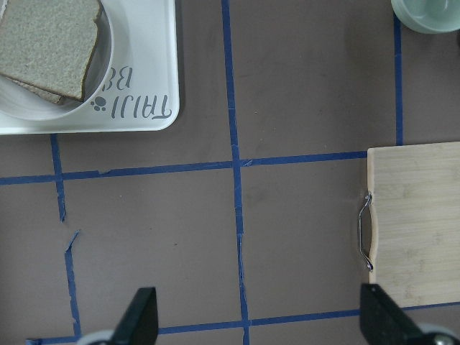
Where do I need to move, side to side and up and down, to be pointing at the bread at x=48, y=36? 9.0 inches left, 7.6 inches up
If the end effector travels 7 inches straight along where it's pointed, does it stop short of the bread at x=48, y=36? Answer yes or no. yes
